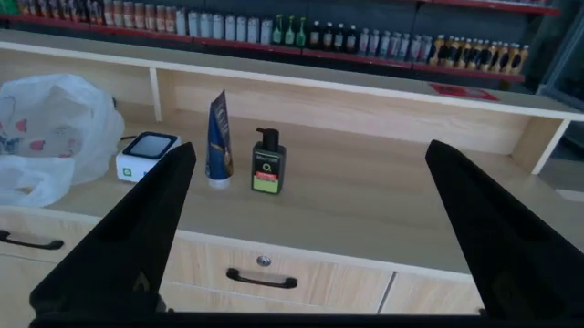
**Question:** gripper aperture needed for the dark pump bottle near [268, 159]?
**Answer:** Approx. 6 cm.

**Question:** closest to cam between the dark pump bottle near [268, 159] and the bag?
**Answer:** The dark pump bottle.

